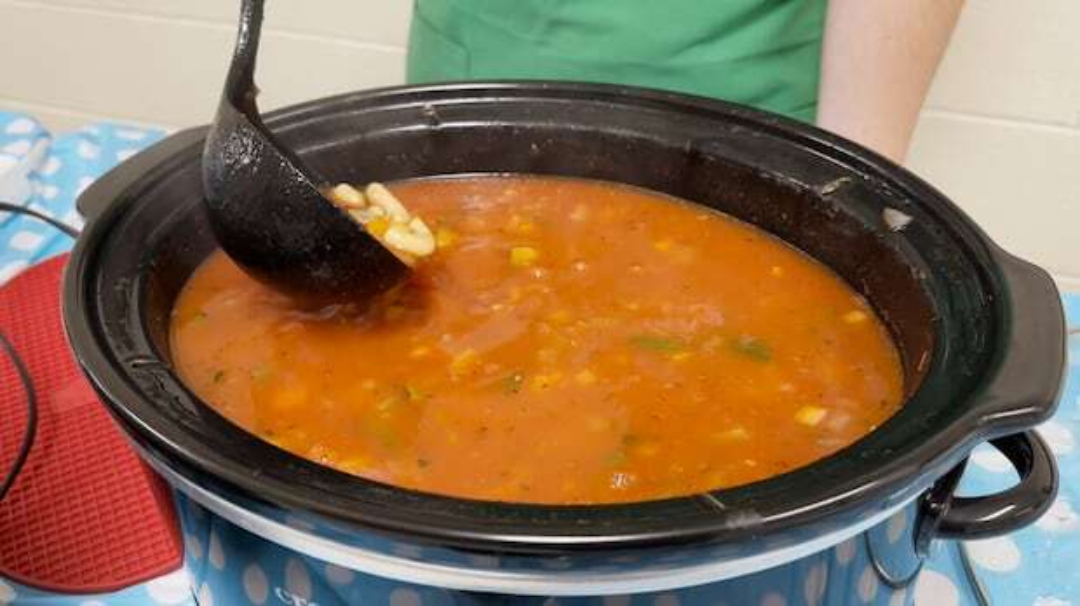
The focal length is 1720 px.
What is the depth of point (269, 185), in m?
0.715
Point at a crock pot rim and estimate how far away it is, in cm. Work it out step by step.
Location: (553, 535)
Endpoints: (72, 340), (1047, 410)
Size in pixels = √((1047 - 72)² + (410 - 340)²) = 978 px
True size ≈ 32.8 cm
Depth = focal length · true size / size in pixels = 1720 · 32.8 / 978 = 57.7 cm
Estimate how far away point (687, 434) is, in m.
0.676
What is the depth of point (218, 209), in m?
0.720
